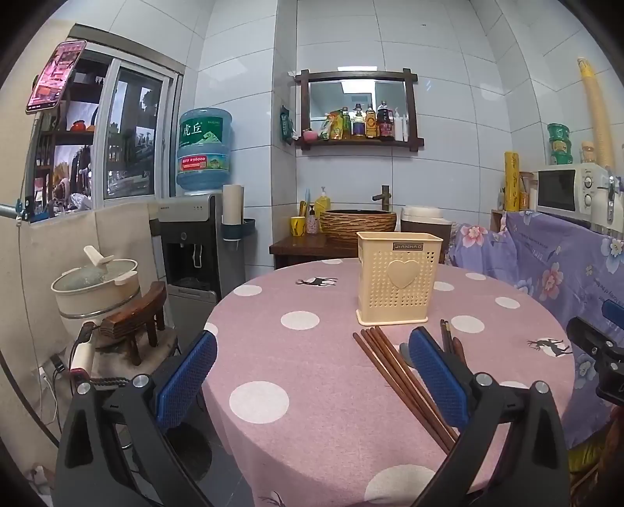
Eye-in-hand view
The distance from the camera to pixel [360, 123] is 1185 millimetres.
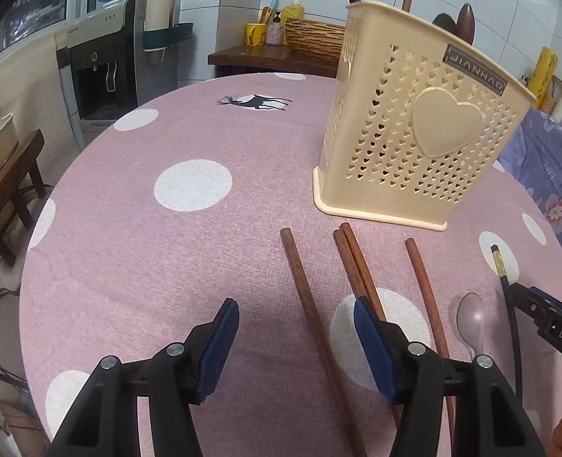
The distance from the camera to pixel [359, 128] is 134 millimetres.
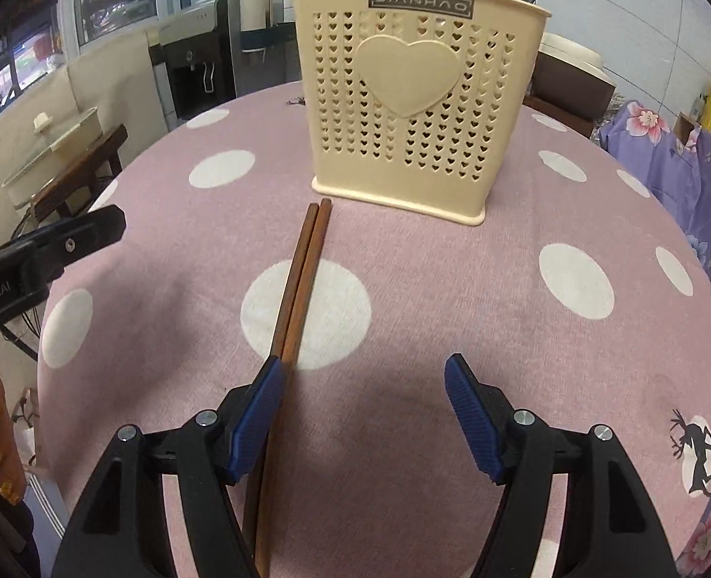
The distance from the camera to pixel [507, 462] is 60 millimetres.
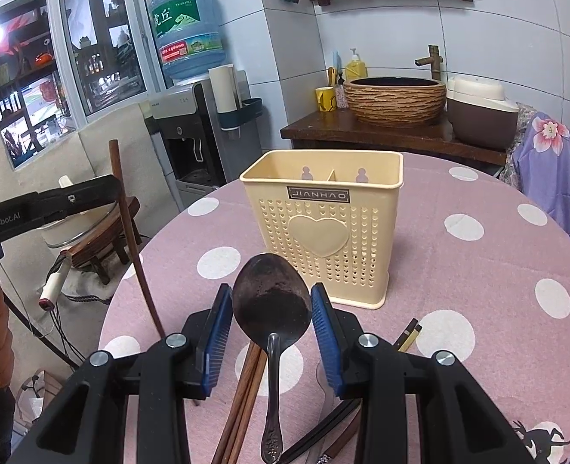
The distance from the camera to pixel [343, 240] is 233 millimetres.
